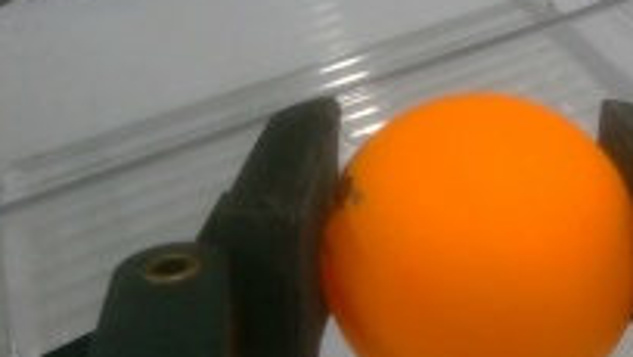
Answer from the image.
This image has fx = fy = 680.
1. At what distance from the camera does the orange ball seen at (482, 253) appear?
approx. 6.4 centimeters
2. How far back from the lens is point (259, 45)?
approx. 27.7 centimeters
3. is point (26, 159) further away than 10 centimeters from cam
yep
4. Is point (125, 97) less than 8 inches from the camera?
nope
